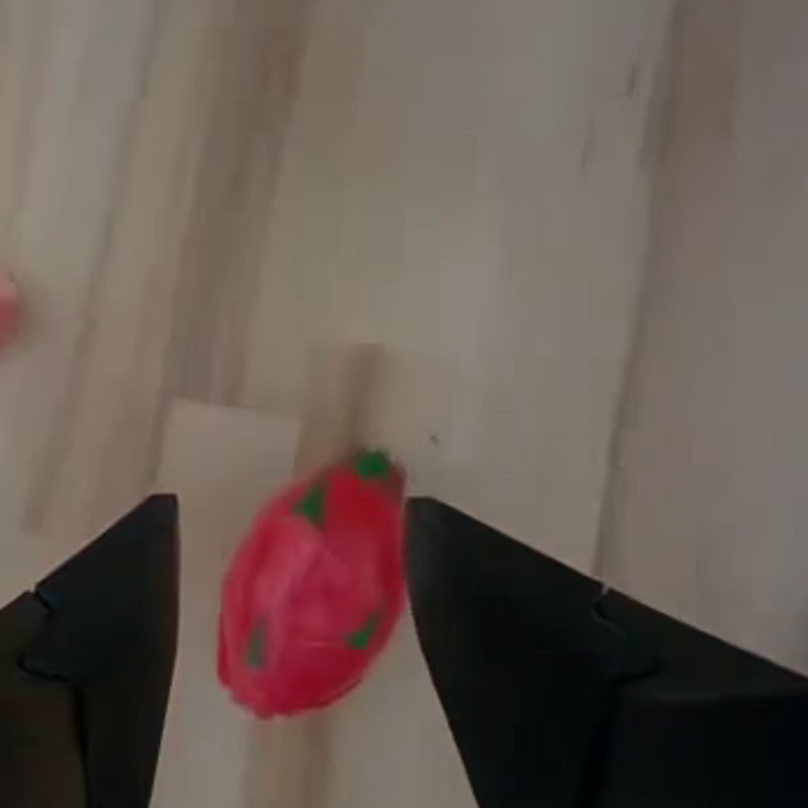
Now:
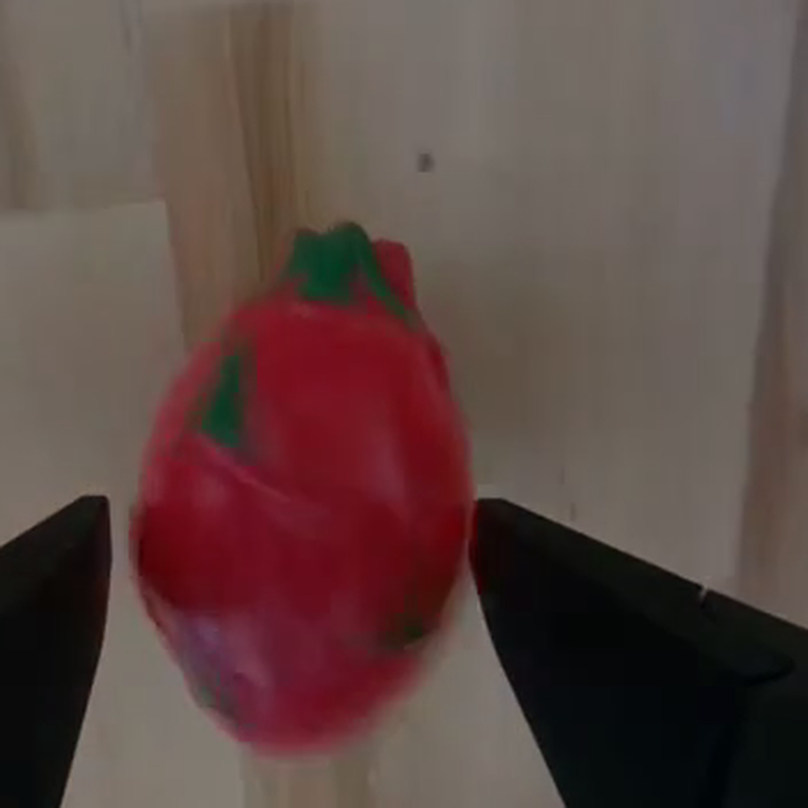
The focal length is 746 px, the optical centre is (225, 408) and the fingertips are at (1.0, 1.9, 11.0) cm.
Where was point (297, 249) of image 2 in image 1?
[359, 453]
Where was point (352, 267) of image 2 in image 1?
[381, 469]
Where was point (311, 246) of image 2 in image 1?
[364, 455]
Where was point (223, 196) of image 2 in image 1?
[331, 422]
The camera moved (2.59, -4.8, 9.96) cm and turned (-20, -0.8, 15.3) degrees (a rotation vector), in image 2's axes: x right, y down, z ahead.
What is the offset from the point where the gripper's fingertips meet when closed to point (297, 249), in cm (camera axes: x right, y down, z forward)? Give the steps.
Same point in image 1: (359, 453)
Lens distortion: small
Corrected for the turn = (359, 453) rotated by (20, 0.8, -15.3) degrees = (348, 148)
Shift in y = 148 - 249 = -101 px
Pixels from centre = 148 - 408 = -260 px
Depth = (focal length × move down - pixels from centre × move ahead) / shift = (746 × (-4.8) - (-260) × 9.96) / (-101) = (-3580.8 - (-2589.6)) / (-101) = -991.2 / (-101) = 9.8 cm
Right of the camera = (x - centre x) × depth / focal length = (297 - 225) × 9.8 / 746 = 0.9 cm
Down from the camera = (y - centre y) × depth / focal length = (249 - 408) × 9.8 / 746 = -2.1 cm
Offset = (right, down, depth) - fingertips = (0.9, -2.1, 9.8) - (1.0, 1.9, 11.0) = (-0.1, -4.0, -1.2) cm
Is that point where the fingertips would close? no
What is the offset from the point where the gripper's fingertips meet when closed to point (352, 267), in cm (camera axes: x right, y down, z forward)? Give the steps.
Same point in image 1: (381, 469)
Lens distortion: small
Corrected for the turn = (381, 469) rotated by (20, 0.8, -15.3) degrees = (374, 159)
Shift in y = 159 - 267 = -108 px
Pixels from centre = 159 - 408 = -249 px
Depth = (focal length × move down - pixels from centre × move ahead) / shift = (746 × (-4.8) - (-249) × 9.96) / (-108) = (-3580.8 - (-2480.04)) / (-108) = -1100.76 / (-108) = 10.2 cm
Right of the camera = (x - centre x) × depth / focal length = (352 - 225) × 10.2 / 746 = 1.7 cm
Down from the camera = (y - centre y) × depth / focal length = (267 - 408) × 10.2 / 746 = -1.9 cm
Offset = (right, down, depth) - fingertips = (1.7, -1.9, 10.2) - (1.0, 1.9, 11.0) = (0.7, -3.8, -0.8) cm
Is that point where the fingertips would close? no
